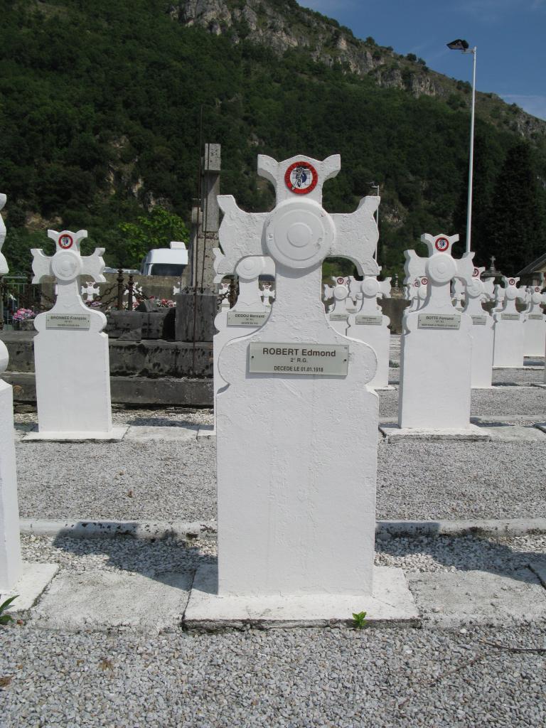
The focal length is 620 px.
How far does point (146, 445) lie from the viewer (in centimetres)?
689

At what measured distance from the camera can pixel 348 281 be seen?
21078mm

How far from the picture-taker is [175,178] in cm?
6400

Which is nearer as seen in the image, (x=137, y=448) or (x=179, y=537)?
(x=179, y=537)

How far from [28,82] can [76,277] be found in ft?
227

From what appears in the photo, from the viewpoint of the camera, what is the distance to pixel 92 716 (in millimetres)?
2457

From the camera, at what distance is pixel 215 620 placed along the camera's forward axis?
3.04 meters

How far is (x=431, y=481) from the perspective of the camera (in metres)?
5.69

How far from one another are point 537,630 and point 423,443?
417 cm

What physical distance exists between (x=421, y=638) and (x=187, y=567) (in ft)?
4.79

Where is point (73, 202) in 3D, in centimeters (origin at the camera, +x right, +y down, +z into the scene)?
(-1954, -1578, 6097)

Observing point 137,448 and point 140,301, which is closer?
point 137,448

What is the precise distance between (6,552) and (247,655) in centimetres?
140

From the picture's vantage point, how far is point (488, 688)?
8.71ft

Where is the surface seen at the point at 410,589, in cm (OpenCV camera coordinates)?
(78, 128, 353)

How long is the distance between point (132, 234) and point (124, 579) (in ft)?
137

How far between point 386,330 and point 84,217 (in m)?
52.0

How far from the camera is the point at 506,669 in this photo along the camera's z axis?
279 centimetres

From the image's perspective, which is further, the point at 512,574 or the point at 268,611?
the point at 512,574

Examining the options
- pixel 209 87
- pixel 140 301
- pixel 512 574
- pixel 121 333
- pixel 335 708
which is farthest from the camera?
pixel 209 87

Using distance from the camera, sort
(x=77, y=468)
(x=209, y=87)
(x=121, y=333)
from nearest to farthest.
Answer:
(x=77, y=468) → (x=121, y=333) → (x=209, y=87)

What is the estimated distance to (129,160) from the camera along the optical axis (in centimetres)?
6731

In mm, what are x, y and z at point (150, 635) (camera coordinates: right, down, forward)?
(-591, 1307, 2998)
